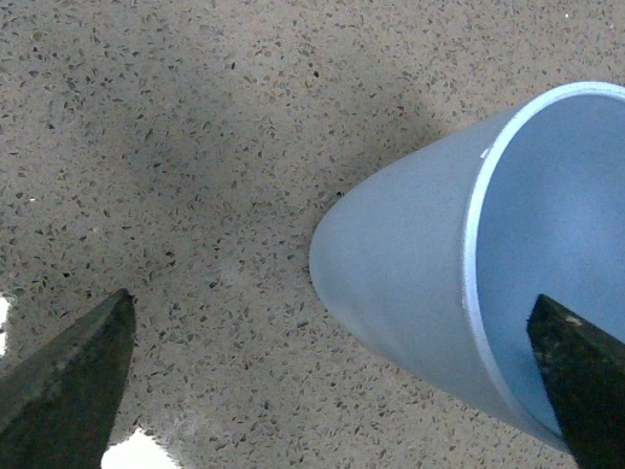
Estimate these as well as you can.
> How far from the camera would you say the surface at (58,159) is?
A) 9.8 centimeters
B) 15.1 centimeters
B) 15.1 centimeters
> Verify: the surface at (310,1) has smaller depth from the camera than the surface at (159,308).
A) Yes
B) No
B) No
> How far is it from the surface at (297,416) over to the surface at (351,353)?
3.2 centimeters.
